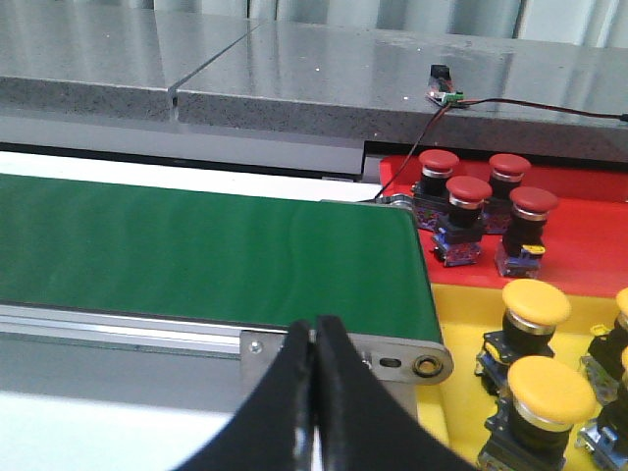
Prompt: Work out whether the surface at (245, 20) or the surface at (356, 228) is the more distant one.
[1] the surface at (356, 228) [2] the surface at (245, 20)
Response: 2

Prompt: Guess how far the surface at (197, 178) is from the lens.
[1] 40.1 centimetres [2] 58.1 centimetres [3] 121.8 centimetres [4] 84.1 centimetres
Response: 2

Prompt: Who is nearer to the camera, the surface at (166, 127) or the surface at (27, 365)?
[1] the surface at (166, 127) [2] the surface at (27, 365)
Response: 2

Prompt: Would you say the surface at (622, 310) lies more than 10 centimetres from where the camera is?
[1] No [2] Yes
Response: 2

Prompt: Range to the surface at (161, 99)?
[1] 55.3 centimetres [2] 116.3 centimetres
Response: 1

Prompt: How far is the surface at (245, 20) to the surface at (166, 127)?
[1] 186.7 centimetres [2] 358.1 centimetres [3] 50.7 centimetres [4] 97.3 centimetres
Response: 3

